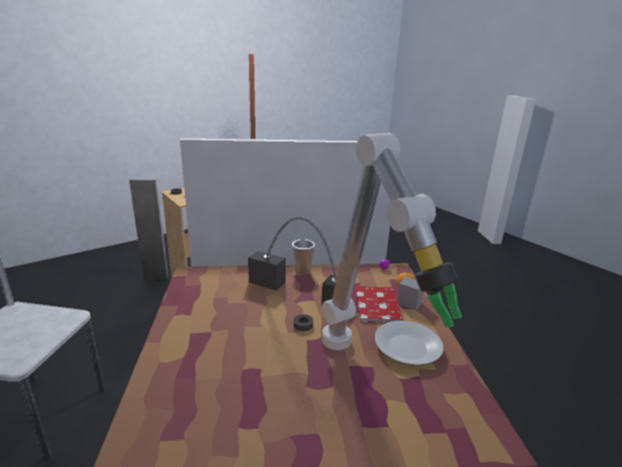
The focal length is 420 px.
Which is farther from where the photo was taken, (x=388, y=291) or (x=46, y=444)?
(x=46, y=444)

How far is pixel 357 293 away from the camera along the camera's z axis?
4.548ft

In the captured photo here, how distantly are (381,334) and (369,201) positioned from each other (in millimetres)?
449

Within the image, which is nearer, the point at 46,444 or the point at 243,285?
the point at 243,285

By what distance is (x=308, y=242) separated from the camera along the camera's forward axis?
1.524m

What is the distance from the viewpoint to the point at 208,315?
126.3cm

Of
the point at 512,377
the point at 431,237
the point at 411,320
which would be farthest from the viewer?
the point at 512,377

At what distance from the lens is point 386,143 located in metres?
0.847

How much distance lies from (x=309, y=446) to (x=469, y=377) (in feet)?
1.501

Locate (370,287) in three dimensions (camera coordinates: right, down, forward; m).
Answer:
(0.203, 0.184, 1.422)

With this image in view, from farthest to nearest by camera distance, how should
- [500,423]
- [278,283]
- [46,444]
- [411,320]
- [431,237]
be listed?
1. [46,444]
2. [278,283]
3. [411,320]
4. [500,423]
5. [431,237]

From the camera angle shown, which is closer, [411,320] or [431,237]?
[431,237]

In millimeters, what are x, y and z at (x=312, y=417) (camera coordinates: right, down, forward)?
(3, 409, 928)

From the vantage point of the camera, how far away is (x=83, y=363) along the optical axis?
227.5 centimetres

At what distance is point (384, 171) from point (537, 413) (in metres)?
1.873

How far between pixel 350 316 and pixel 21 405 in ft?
6.014

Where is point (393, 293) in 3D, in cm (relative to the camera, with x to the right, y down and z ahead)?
(27.4, 19.9, 139.2)

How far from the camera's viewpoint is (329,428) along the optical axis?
0.904 m

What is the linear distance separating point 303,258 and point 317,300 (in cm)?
17.8

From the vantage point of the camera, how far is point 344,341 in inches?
44.39

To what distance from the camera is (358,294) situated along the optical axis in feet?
4.525

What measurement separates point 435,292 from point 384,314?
541 millimetres

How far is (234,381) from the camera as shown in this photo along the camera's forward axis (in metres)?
1.019
